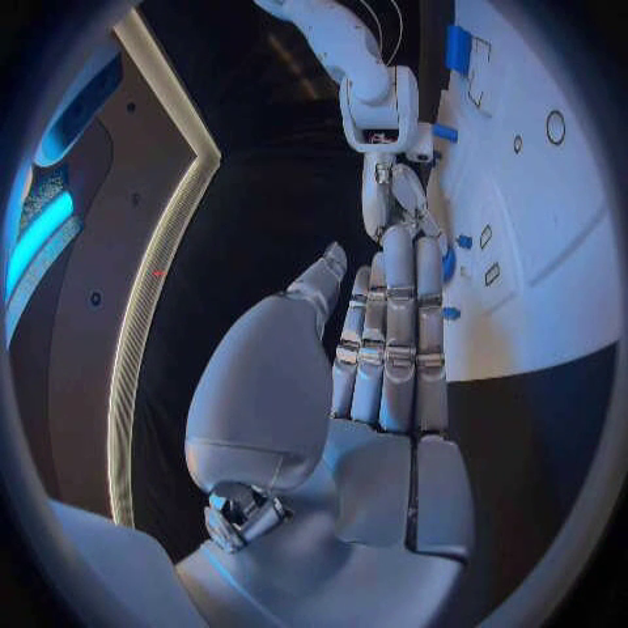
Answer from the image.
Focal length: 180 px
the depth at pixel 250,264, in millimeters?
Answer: 800mm
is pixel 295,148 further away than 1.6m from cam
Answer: no
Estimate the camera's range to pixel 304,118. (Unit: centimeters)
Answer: 98.9cm
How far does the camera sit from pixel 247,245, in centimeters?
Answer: 84.0cm
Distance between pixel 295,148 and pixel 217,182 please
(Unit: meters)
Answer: 0.644m
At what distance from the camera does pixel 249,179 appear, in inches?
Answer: 39.9in
